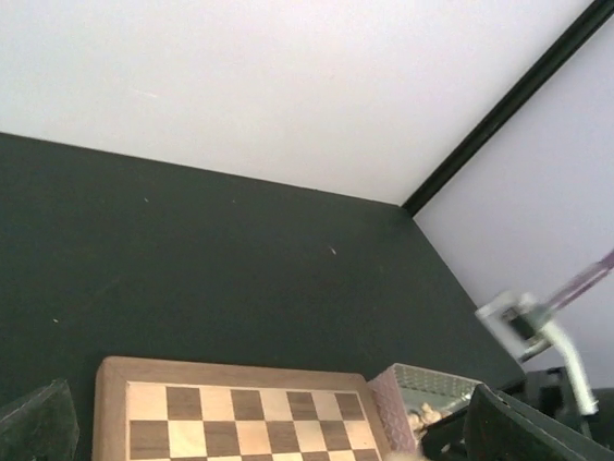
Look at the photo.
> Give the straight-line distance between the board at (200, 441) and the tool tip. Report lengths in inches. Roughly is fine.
11 inches.
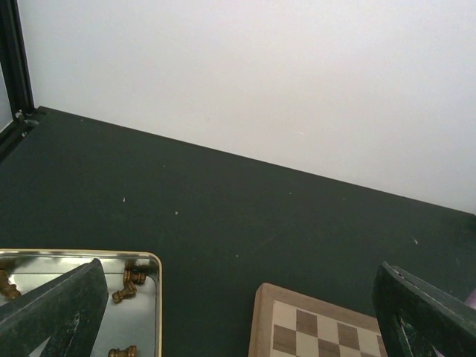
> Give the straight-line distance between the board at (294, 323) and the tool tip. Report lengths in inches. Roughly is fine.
13 inches.
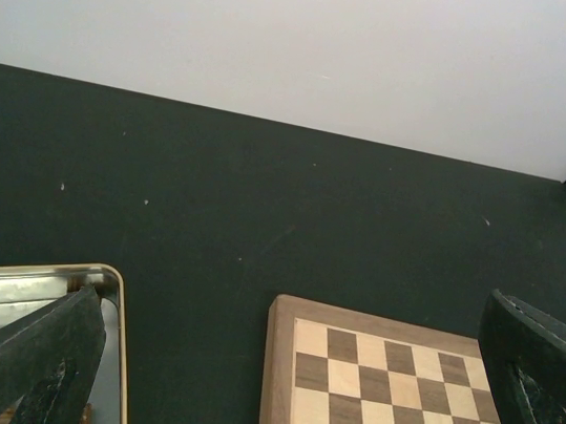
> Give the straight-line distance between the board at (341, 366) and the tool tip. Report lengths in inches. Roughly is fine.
12 inches.
